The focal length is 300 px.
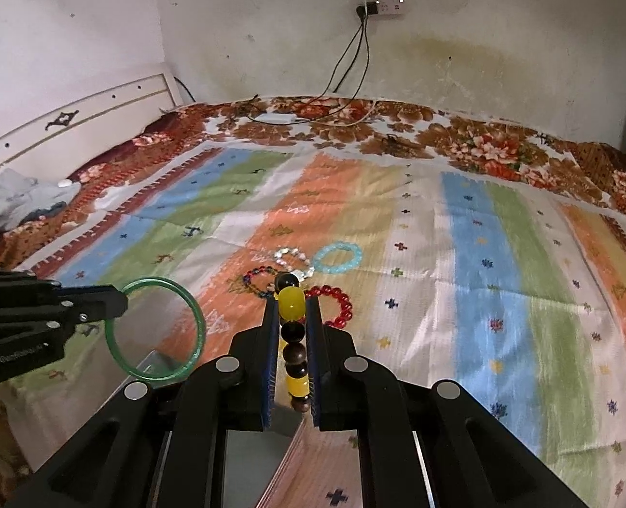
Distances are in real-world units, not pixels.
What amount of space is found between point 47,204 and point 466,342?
900 millimetres

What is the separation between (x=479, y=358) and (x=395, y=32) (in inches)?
39.49

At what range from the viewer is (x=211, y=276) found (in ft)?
1.258

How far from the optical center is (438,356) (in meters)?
0.282

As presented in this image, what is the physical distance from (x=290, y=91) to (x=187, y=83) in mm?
520

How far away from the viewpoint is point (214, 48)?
0.981m

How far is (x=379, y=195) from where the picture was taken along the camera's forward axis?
0.560m

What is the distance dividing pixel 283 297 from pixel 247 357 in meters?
0.038

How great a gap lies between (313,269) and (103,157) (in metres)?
0.845

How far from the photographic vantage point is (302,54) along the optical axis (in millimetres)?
921

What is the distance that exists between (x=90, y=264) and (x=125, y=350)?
223 millimetres

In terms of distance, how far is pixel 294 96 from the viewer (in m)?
1.034

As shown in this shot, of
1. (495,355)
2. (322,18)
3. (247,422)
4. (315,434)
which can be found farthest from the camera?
(322,18)

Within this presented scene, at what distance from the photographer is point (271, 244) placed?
0.446 metres

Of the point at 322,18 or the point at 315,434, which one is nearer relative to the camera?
the point at 315,434

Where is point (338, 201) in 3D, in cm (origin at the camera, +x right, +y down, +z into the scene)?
(4.7, -9.8, 54.6)

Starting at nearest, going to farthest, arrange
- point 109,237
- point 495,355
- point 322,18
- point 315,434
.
point 315,434 → point 495,355 → point 109,237 → point 322,18

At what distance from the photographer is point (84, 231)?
48.0cm

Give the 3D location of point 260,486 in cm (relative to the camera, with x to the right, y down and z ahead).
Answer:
(-3.8, 18.8, 18.2)

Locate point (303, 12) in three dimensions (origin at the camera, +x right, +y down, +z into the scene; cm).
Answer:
(-2.0, -86.9, 80.7)

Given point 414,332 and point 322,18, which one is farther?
point 322,18

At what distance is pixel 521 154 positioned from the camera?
28.04 inches

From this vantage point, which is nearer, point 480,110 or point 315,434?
point 315,434
